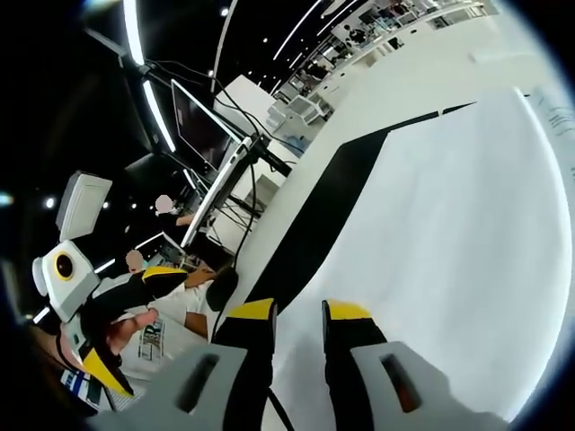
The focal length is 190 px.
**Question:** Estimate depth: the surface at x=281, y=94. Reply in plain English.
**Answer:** The surface at x=281, y=94 is at a depth of 171.9 in.

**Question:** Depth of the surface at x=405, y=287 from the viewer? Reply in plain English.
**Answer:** The distance from the camera to the surface at x=405, y=287 is 3.5 in.

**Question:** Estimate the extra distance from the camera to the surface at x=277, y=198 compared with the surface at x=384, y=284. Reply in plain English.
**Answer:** Along the optical axis, the surface at x=277, y=198 is offset behind the surface at x=384, y=284 by 12.3 in.

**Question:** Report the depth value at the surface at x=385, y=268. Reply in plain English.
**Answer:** The surface at x=385, y=268 has a depth from the camera of 4.3 in.

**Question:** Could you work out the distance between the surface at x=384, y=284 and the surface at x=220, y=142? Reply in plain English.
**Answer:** The direct distance between the surface at x=384, y=284 and the surface at x=220, y=142 works out to 17.6 in.

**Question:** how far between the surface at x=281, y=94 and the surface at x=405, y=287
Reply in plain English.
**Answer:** A string stretched from the surface at x=281, y=94 to the surface at x=405, y=287 would measure 217.6 in.

